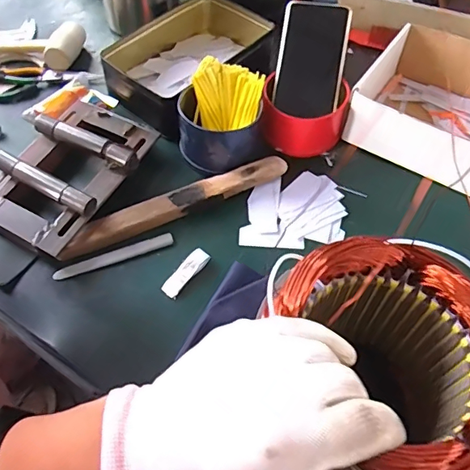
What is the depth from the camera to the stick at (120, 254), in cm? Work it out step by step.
Edges: (52, 278), (172, 237)
Real size parallel to the image plane: about 13.8 cm
Size in the image = sqrt((172 - 52)^2 + (278 - 237)^2) = 127 px
Focal length: about 460 px
Depth = focal length * real size / size in the image = 460 * 13.8 / 127 = 50.0 cm
